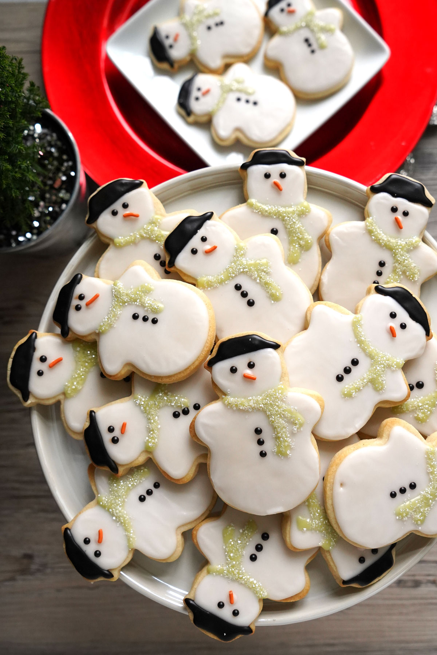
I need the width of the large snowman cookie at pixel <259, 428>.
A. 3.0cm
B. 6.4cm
B
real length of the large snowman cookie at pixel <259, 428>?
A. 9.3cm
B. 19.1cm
A
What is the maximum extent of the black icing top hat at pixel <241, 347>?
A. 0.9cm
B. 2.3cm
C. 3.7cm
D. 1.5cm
C
